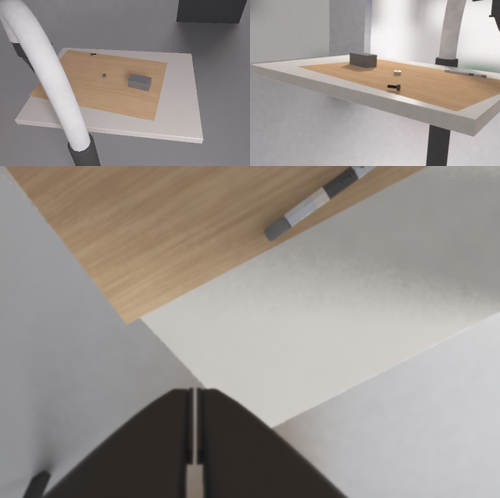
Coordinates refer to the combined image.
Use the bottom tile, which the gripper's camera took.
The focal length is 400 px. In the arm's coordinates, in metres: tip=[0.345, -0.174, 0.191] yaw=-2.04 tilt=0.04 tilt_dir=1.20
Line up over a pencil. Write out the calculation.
Pencil: at (352, 174)
Where the gripper would land: (205, 242)
Gap right in the image ≈ 0.071 m
Gap up in the image ≈ 0.038 m
Image right, in the arm's axes = (cos(yaw), sin(yaw)) = (cos(-2.04), sin(-2.04)) = (-0.452, -0.892)
Image up, in the arm's axes = (-sin(yaw), cos(yaw)) = (0.892, -0.452)
Move = gap right × image right + gap up × image up = 0.071 × (-0.452, -0.892) + 0.038 × (0.892, -0.452) = (0.002, -0.081) m
Goal = tip + move = (0.345, -0.174) + (0.002, -0.081) = (0.347, -0.255) m
Distance to move = √(0.002² + (-0.081)²) = 0.081 m
Lined up before the move (within 0.02 m)? 0.081 ≥ 0.02, so no
